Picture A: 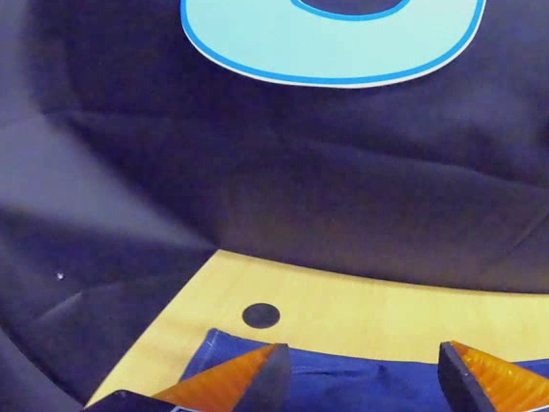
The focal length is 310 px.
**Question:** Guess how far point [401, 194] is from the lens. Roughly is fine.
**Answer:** Measured from the camera, point [401, 194] is 32 centimeters away.

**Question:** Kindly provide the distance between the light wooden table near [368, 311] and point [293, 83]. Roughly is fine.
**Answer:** In the real scene, the light wooden table near [368, 311] and point [293, 83] are separated by 36 centimeters, point to point.

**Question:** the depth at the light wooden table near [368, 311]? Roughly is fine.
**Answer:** The distance between the lens and the light wooden table near [368, 311] is 41 centimeters.

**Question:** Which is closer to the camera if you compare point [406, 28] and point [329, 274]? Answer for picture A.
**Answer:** Comparing point [406, 28] and point [329, 274], the smaller distance from the camera belongs to point [406, 28].

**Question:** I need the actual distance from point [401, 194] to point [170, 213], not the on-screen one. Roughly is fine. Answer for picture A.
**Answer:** A straight line from point [401, 194] to point [170, 213] would be 34 centimeters long.

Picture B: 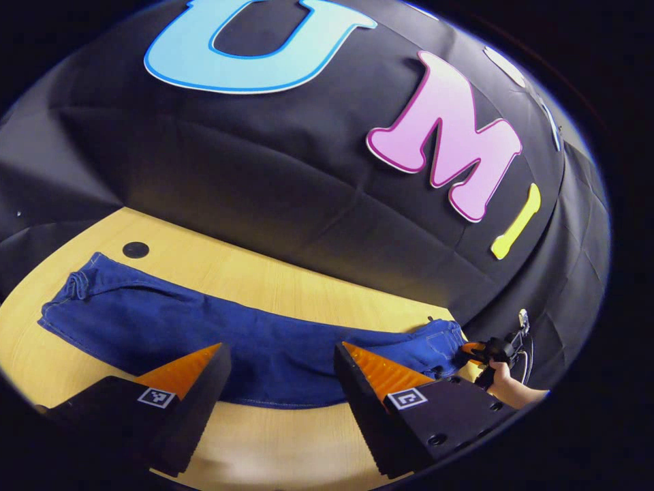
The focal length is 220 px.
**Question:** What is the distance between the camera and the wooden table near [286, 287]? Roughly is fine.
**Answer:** The camera is separated from the wooden table near [286, 287] by 44 centimeters.

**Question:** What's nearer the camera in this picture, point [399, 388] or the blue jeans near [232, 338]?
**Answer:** Between point [399, 388] and the blue jeans near [232, 338], the one that comes first in depth is point [399, 388].

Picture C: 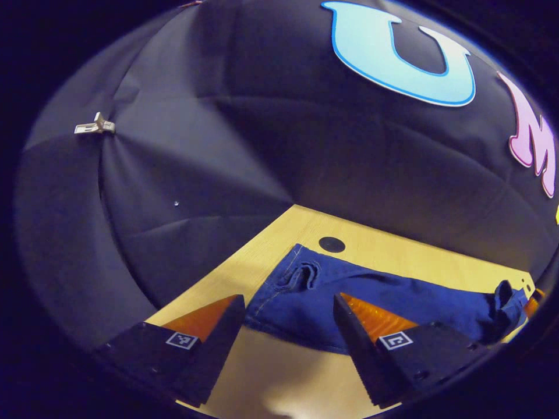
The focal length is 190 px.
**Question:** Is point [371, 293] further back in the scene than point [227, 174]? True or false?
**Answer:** False

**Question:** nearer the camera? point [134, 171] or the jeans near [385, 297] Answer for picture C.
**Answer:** Looking at point [134, 171] and the jeans near [385, 297], the camera sits closer to the jeans near [385, 297].

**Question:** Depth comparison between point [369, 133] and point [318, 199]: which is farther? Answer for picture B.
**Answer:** Of the pair point [369, 133] and point [318, 199], the one farther out is point [318, 199].

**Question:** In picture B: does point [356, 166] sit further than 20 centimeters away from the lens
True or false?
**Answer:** True

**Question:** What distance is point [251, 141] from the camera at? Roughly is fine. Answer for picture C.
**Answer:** Measured from the camera, point [251, 141] is 39 centimeters away.

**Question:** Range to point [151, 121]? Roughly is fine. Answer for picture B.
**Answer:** The camera is separated from point [151, 121] by 20 centimeters.

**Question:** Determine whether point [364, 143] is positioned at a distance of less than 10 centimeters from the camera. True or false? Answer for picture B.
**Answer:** False

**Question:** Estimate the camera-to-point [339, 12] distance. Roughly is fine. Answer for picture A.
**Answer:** Relative to the camera, point [339, 12] sits at a depth of 21 centimeters.

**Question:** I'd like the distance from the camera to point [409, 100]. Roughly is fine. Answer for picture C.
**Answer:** Seen from the camera, point [409, 100] lies at a depth of 20 centimeters.

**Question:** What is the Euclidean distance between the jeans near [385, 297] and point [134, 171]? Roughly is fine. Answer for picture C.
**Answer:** Measured in 3D, the distance from the jeans near [385, 297] to point [134, 171] is 63 centimeters.

